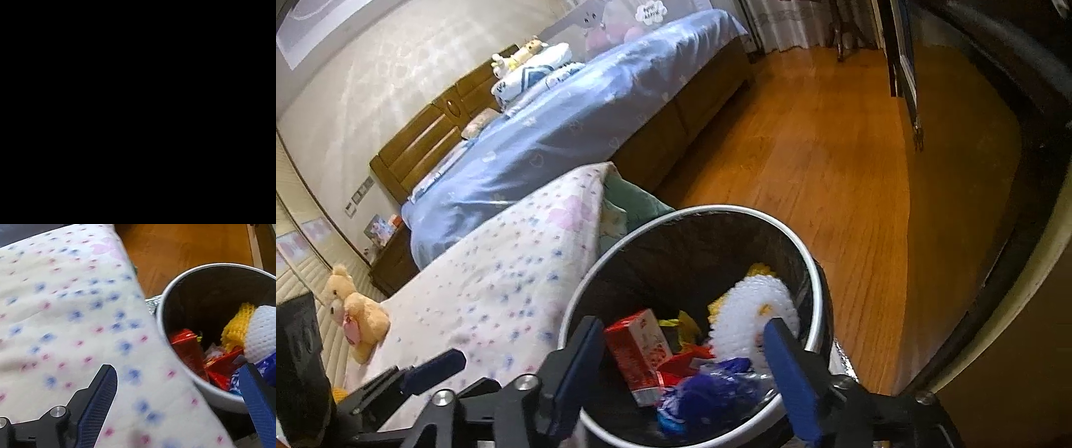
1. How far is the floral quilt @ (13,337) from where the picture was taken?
7.7 inches
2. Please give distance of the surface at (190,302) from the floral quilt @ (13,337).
8.7 inches
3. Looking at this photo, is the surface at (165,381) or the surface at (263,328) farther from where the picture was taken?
the surface at (263,328)
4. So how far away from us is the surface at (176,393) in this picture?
6.2 inches
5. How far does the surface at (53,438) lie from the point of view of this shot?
2.6 inches
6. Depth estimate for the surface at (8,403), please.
6.2 inches
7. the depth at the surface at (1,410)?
6.0 inches
